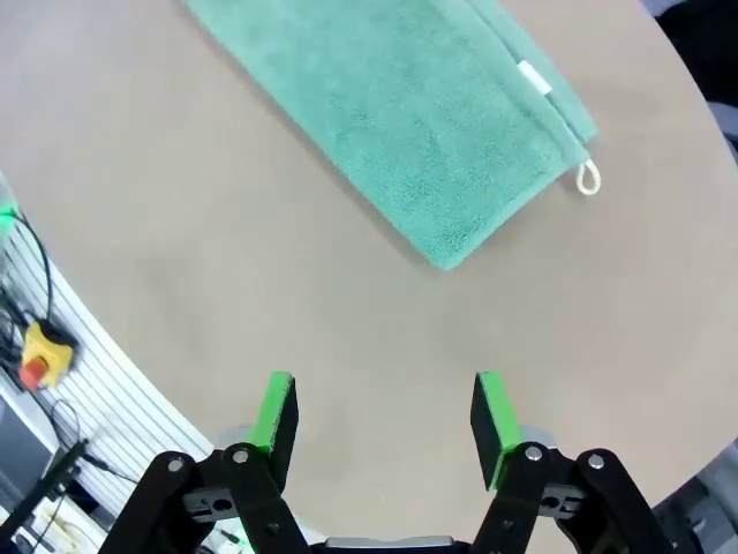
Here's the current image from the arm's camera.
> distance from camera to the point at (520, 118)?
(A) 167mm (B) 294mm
B
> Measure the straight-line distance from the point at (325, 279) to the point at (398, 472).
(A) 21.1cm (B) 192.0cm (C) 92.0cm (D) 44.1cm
A
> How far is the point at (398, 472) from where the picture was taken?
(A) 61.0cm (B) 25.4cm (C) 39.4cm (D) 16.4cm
C
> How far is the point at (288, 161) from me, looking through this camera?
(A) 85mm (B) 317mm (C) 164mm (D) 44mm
B
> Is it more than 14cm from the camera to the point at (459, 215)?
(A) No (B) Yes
B
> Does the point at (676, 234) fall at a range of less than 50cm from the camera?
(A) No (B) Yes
B
